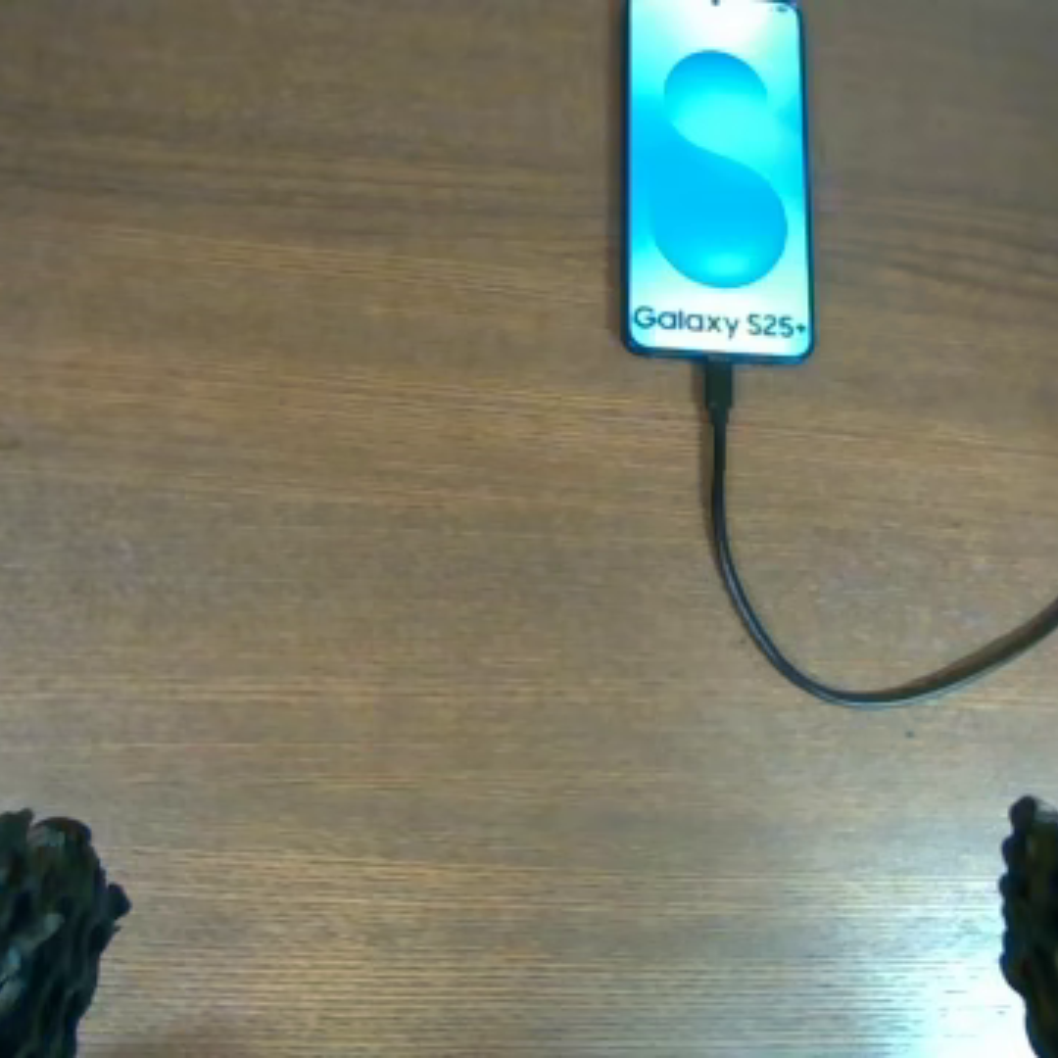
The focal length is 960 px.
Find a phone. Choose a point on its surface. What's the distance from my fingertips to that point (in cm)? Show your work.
Where the fingertips would meet: at (553, 869), depth: about 9.5 cm
Phone: at (721, 289), depth: about 36.9 cm
Forward = object depth - fingertip depth = 36.9 - 9.5 = 27.4 cm
Right of the fingertips: about 6.2 cm
Down from the fingertips: about -12.7 cm
Straight-line distance = sqrt(forward^2 + right^2 + down^2) = sqrt(27.4^2 + 6.2^2 + (-12.7)^2) = 30.8 cm
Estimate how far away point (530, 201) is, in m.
0.372
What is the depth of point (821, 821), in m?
0.350
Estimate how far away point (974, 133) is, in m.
0.411
